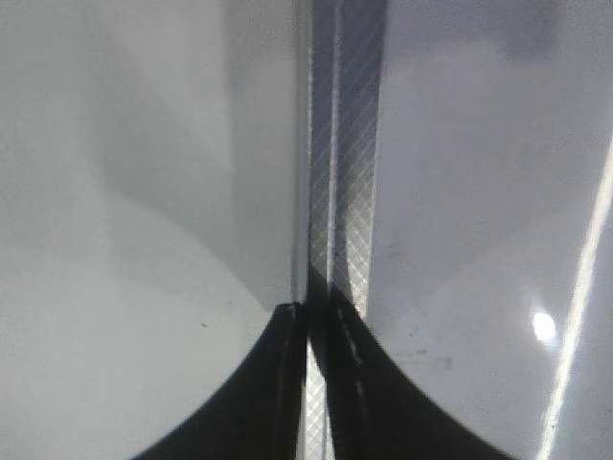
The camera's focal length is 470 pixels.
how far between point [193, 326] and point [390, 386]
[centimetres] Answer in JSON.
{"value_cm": 6.1}
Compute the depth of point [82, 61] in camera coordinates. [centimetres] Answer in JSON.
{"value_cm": 9.6}
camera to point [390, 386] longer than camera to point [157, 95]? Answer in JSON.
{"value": false}
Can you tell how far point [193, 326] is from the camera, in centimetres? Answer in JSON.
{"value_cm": 12.3}
